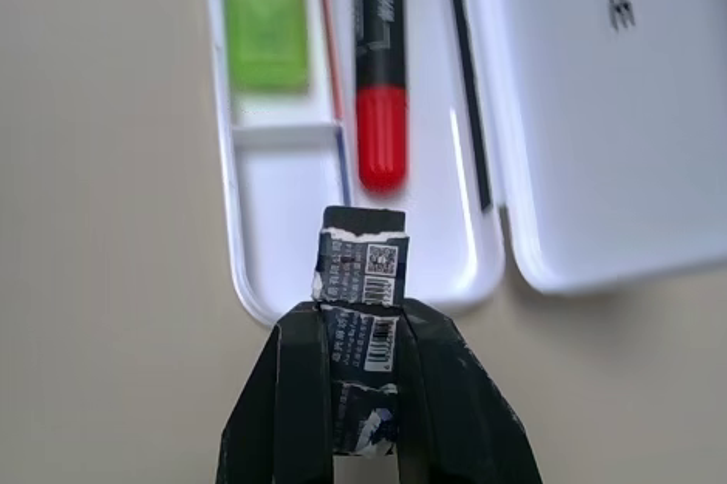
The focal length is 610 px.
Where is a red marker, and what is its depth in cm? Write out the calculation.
Position in the image: (379, 105)
Opposite edges: (355, 55), (403, 54)
Size in pixels = √((403 - 355)² + (55 - 54)²) = 48 px
Physical size ≈ 1.6 cm
Depth = focal length · physical size / size in pixels = 610 · 1.6 / 48 = 20.3 cm
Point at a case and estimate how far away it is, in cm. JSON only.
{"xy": [648, 124], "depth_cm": 15.9}
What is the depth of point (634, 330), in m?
0.214
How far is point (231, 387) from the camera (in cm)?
19.3
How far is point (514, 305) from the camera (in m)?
0.210
